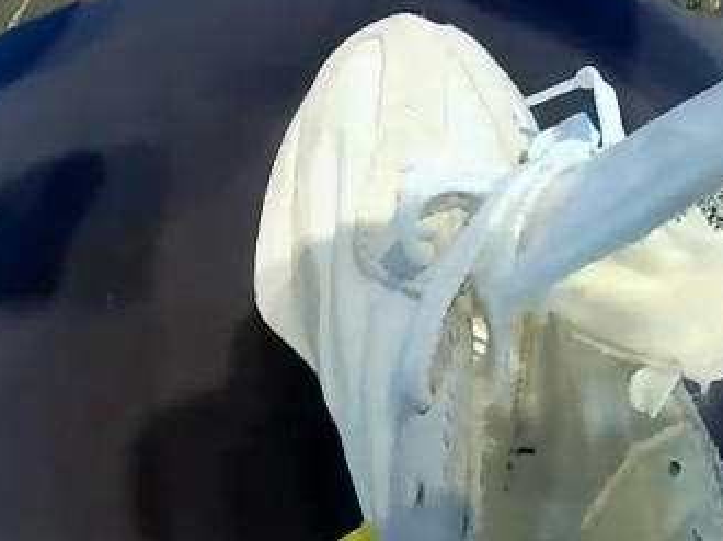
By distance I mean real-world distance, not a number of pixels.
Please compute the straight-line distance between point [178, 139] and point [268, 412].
~15.5 cm

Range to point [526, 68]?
Around 24.7 cm.

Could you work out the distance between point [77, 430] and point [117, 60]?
About 22.7 cm.

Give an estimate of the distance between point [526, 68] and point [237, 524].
~29.4 cm

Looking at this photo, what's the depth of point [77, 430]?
Point [77, 430] sits about 20.2 cm away.

